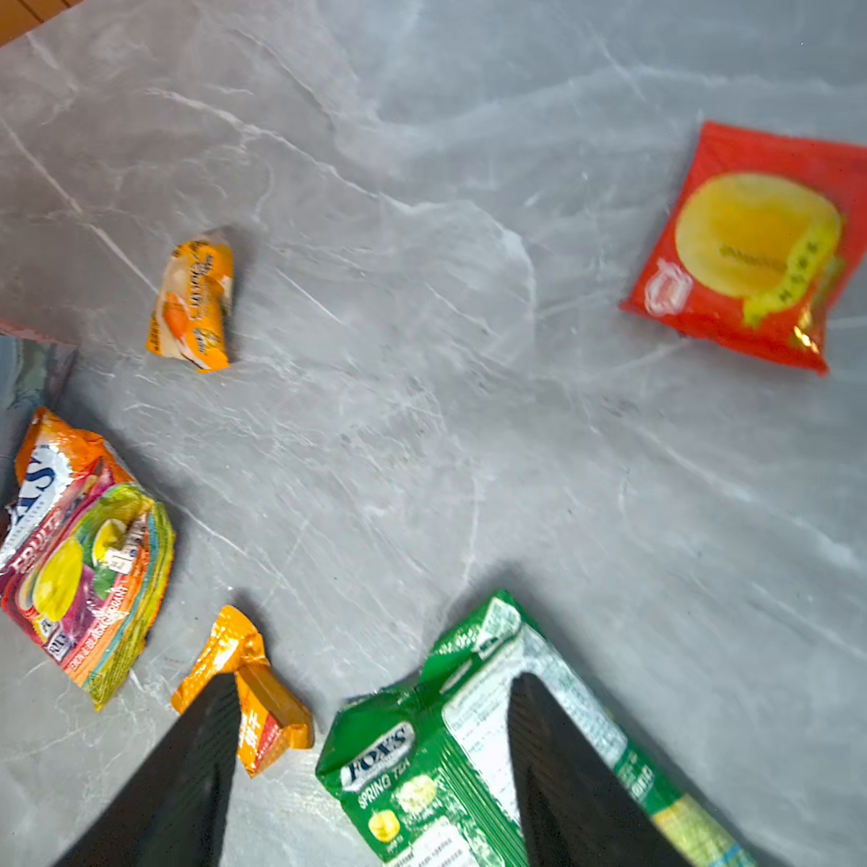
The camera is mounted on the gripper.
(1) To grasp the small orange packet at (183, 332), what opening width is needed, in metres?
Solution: around 0.046 m
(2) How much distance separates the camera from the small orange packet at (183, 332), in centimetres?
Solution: around 31.3 cm
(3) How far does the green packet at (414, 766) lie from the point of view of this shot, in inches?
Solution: around 8.6 in
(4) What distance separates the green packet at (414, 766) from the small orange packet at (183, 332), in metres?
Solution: around 0.261 m
